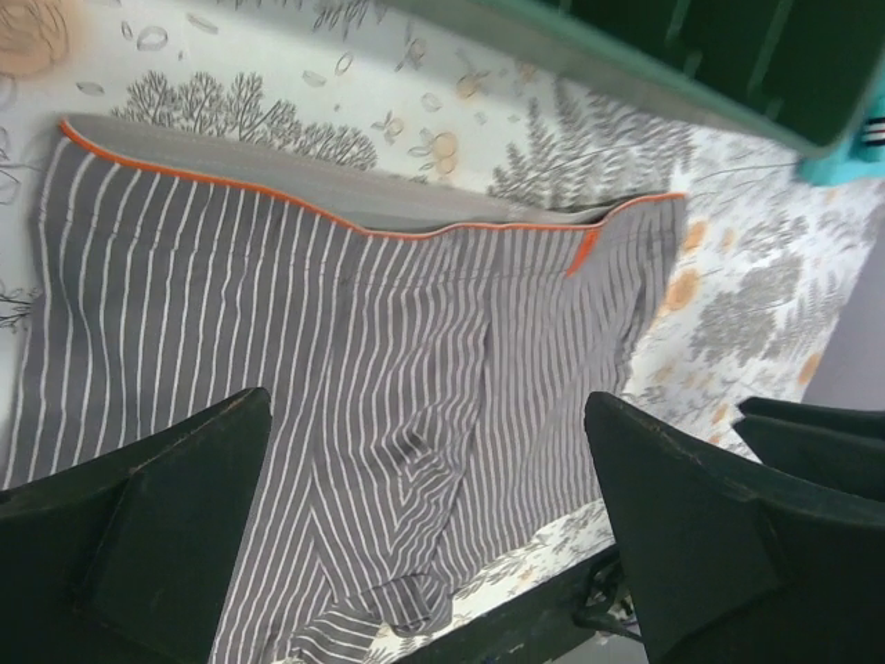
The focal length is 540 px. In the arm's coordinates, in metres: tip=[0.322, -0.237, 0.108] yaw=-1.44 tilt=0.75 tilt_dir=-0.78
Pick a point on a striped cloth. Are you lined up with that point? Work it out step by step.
Striped cloth: pixel (429, 365)
Where the gripper would land if it went straight down: (298, 305)
Offset right in the picture ≈ 0.063 m
Offset up in the picture ≈ -0.046 m
Picture right, in the arm's axes = (cos(yaw), sin(yaw)) = (cos(-1.44), sin(-1.44)) = (0.130, -0.991)
Picture up, in the arm's axes = (-sin(yaw), cos(yaw)) = (0.991, 0.130)
Move = offset right × picture right + offset up × picture up = 0.063 × (0.130, -0.991) + (-0.046) × (0.991, 0.130) = (-0.037, -0.068) m
New position = tip + move = (0.322, -0.237) + (-0.037, -0.068) = (0.285, -0.305) m
Distance to move = √((-0.037)² + (-0.068)²) = 0.077 m
Lined up (within 0.02 m)? 0.077 ≥ 0.02, so no
